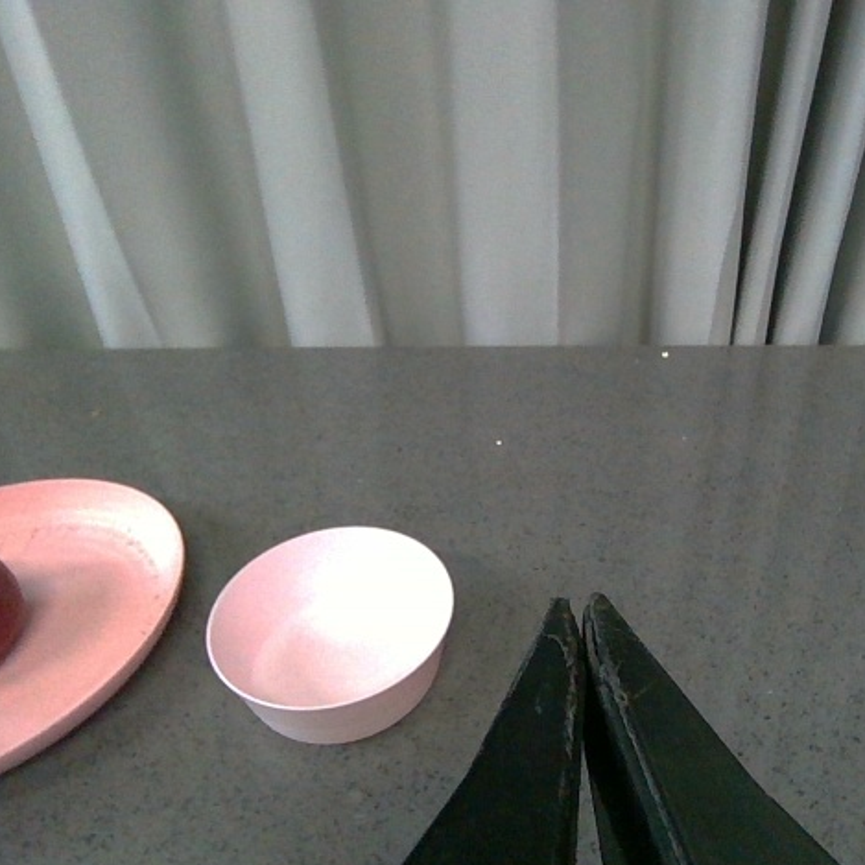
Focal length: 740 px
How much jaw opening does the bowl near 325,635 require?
~0.118 meters
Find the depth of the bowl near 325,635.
~0.403 meters
